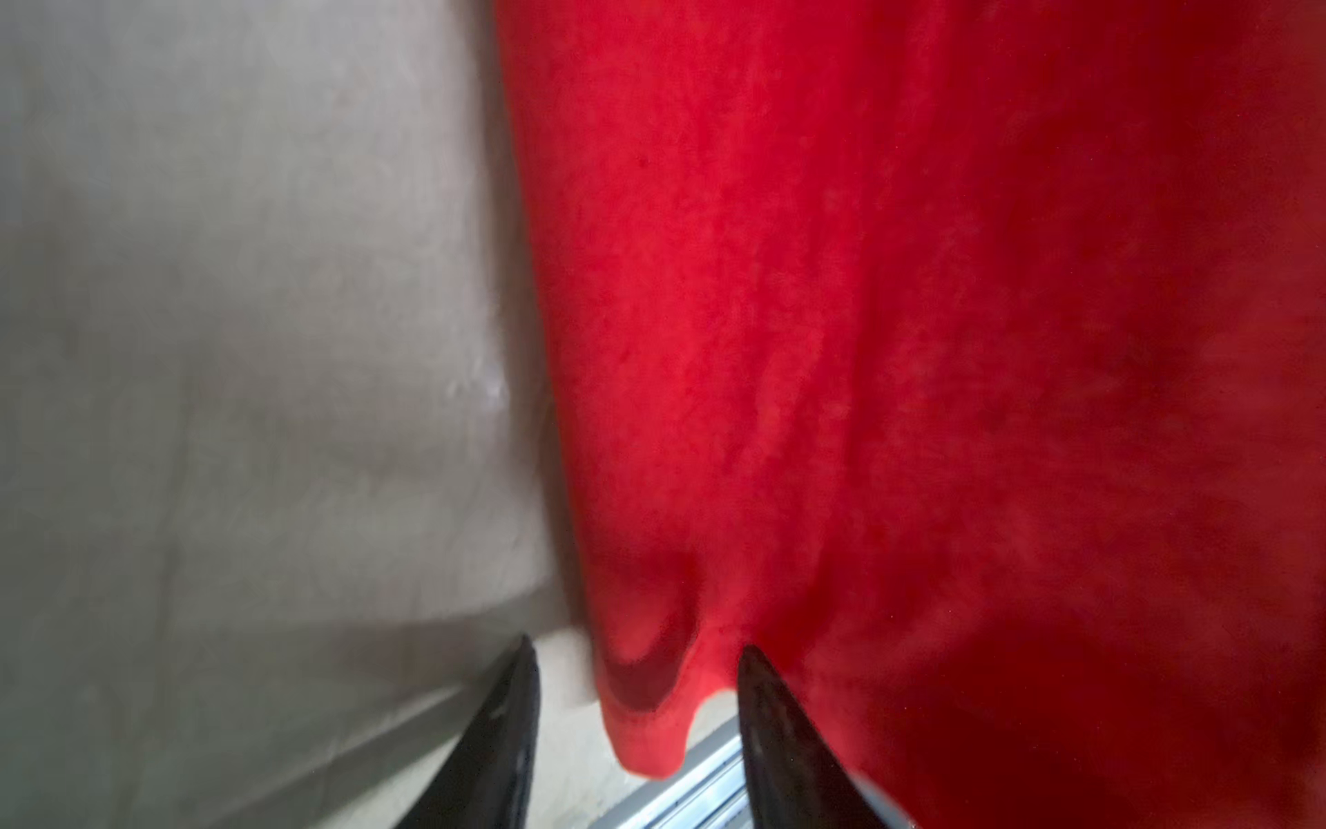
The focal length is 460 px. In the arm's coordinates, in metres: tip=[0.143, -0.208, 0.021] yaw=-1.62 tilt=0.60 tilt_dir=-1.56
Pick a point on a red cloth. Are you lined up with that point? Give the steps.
Red cloth: at (932, 254)
Going straight down, the gripper lands at: (628, 660)
Gap right in the image: about 0.049 m
Gap up in the image: about 0.074 m
Image right, in the arm's axes = (cos(yaw), sin(yaw)) = (cos(-1.62), sin(-1.62)) = (-0.049, -0.999)
Image up, in the arm's axes = (-sin(yaw), cos(yaw)) = (0.999, -0.049)
Move = gap right * image right + gap up * image up = 0.049 * (-0.049, -0.999) + 0.074 * (0.999, -0.049) = (0.072, -0.053) m
New position = tip + move = (0.143, -0.208) + (0.072, -0.053) = (0.215, -0.261) m
Length of the move = sqrt(0.072^2 + (-0.053)^2) = 0.089 m
Lined up (within 0.02 m)? 0.089 >= 0.02, so no
